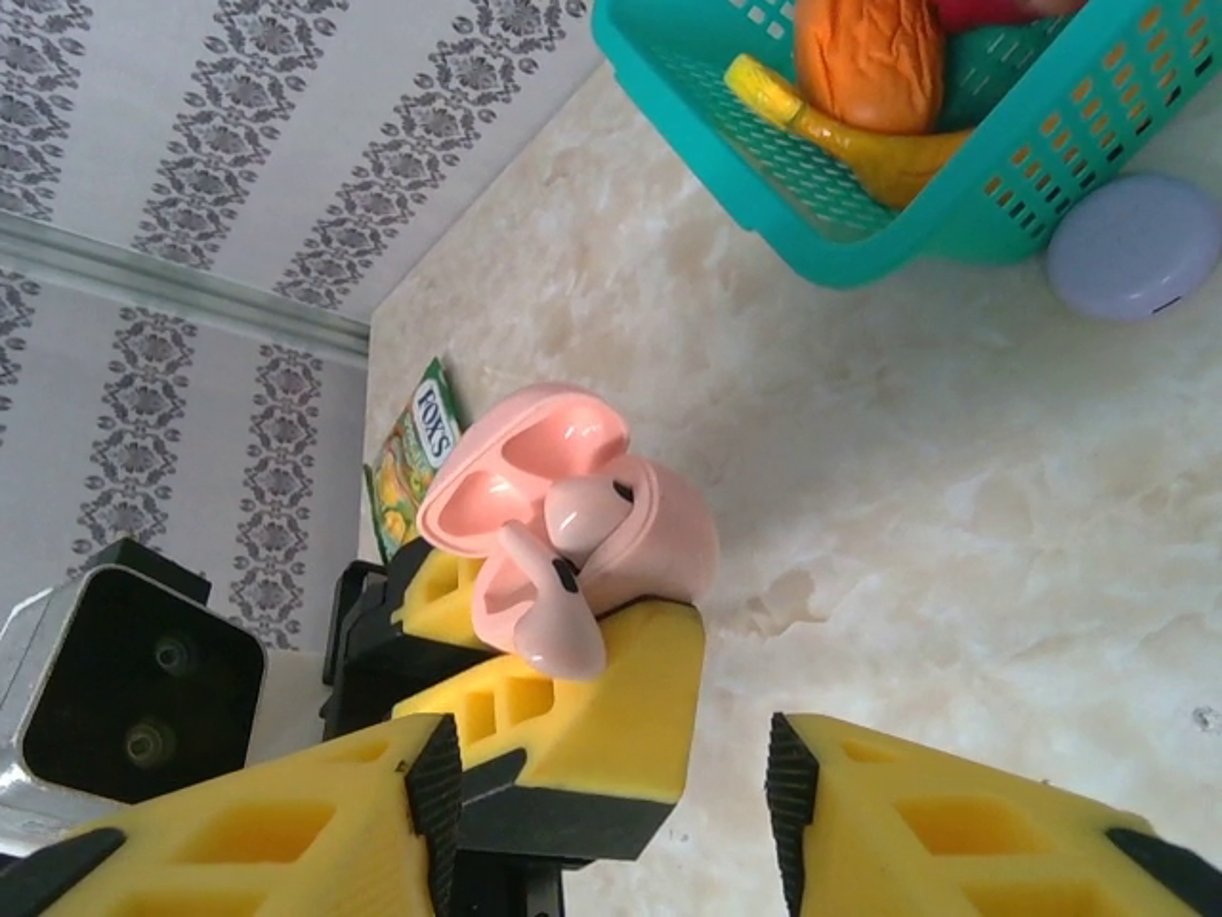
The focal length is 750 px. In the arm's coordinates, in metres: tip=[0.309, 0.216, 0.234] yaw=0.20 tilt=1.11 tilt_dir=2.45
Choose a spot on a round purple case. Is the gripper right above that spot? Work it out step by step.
Round purple case: at (1137, 245)
Where the gripper would land: (1187, 724)
Gap right in the picture ~ 0.022 m (measured parallel to the ground, though from here the point appears left of the landing spot)
Gap up in the picture ~ 0.148 m
Picture right, in the arm's axes = (cos(yaw), sin(yaw)) = (cos(0.20), sin(0.20)) = (0.980, 0.199)
Picture up, in the arm's axes = (-sin(yaw), cos(yaw)) = (-0.199, 0.980)
Move = gap right * picture right + gap up * picture up = 0.022 * (0.980, 0.199) + 0.148 * (-0.199, 0.980) = (-0.008, 0.149) m
New position = tip + move = (0.309, 0.216) + (-0.008, 0.149) = (0.301, 0.365) m
Distance to move = sqrt((-0.008)**2 + 0.149**2) = 0.149 m
Lined up (within 0.02 m)? 0.149 >= 0.02, so no
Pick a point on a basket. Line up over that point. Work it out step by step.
Basket: at (764, 172)
Where the gripper would land: (1187, 724)
Gap right in the picture ~ -0.062 m
Gap up in the picture ~ 0.189 m
Picture right, in the arm's axes = (cos(yaw), sin(yaw)) = (cos(0.20), sin(0.20)) = (0.980, 0.199)
Picture up, in the arm's axes = (-sin(yaw), cos(yaw)) = (-0.199, 0.980)
Move = gap right * picture right + gap up * picture up = -0.062 * (0.980, 0.199) + 0.189 * (-0.199, 0.980) = (-0.098, 0.173) m
New position = tip + move = (0.309, 0.216) + (-0.098, 0.173) = (0.211, 0.389) m
Distance to move = sqrt((-0.098)**2 + 0.173**2) = 0.199 m
Lined up to begin with (within 0.02 m)? 0.199 >= 0.02, so no
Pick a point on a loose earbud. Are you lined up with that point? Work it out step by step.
Loose earbud: at (545, 616)
Where the gripper would land: (1187, 724)
Gap right in the picture ~ -0.023 m
Gap up in the picture ~ 0.019 m
Picture right, in the arm's axes = (cos(yaw), sin(yaw)) = (cos(0.20), sin(0.20)) = (0.980, 0.199)
Picture up, in the arm's axes = (-sin(yaw), cos(yaw)) = (-0.199, 0.980)
Move = gap right * picture right + gap up * picture up = -0.023 * (0.980, 0.199) + 0.019 * (-0.199, 0.980) = (-0.026, 0.014) m
New position = tip + move = (0.309, 0.216) + (-0.026, 0.014) = (0.283, 0.230) m
Distance to move = sqrt((-0.026)**2 + 0.014**2) = 0.030 m
Lined up (within 0.02 m)? 0.030 >= 0.02, so no
